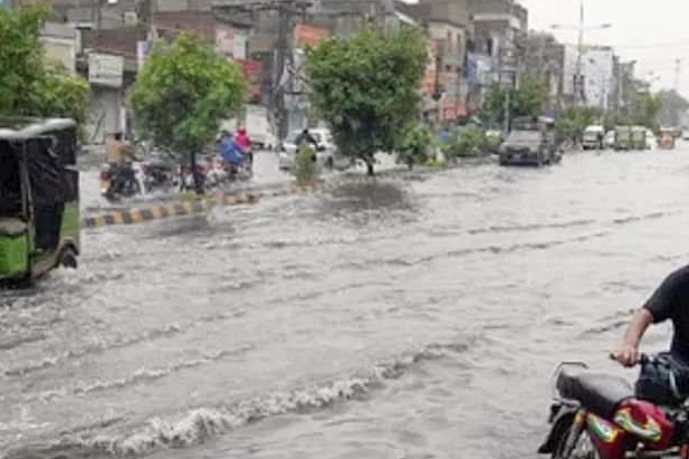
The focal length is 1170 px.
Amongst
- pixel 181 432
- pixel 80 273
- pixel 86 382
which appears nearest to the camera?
pixel 181 432

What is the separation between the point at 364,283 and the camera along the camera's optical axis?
16.1m

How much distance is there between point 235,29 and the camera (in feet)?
229

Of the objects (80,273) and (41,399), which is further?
(80,273)

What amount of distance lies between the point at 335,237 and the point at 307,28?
5155 cm

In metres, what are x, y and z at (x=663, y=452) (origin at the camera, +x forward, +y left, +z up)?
(5.79, -1.62, -1.13)

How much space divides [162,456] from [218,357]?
324 centimetres

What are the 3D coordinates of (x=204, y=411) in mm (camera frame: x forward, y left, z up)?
(8766, 1026, -1349)

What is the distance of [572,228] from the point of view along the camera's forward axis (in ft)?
83.8

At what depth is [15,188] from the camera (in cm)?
1511

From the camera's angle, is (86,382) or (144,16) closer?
(86,382)

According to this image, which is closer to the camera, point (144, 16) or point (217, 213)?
point (217, 213)

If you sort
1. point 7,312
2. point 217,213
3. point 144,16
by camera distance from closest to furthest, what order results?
point 7,312, point 217,213, point 144,16

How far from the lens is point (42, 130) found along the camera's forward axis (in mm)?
15394

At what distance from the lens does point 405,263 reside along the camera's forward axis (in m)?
18.5

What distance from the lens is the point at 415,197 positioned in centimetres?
3312

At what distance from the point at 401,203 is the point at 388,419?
21922 millimetres

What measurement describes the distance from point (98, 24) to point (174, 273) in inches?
2012

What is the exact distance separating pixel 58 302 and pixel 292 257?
517 centimetres

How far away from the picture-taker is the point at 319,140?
166ft

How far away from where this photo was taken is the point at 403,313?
13.6 m

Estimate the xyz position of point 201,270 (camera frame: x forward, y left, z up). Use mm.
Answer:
(17248, 2048, -606)

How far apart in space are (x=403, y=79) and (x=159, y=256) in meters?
23.4
